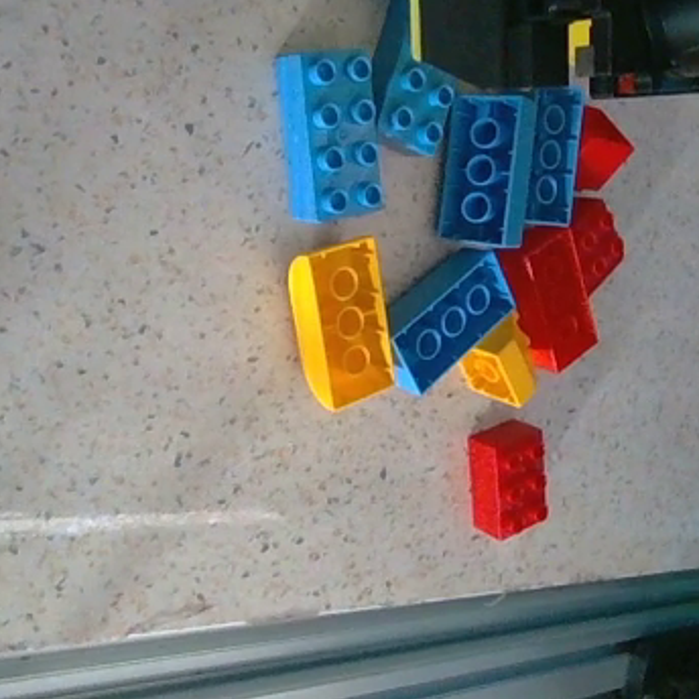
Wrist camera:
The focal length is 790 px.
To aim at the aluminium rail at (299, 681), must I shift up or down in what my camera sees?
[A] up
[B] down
[B] down
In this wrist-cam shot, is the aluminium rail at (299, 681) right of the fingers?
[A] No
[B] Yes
[A] No
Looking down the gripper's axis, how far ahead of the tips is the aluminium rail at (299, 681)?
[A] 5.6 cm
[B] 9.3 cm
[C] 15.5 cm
[C] 15.5 cm
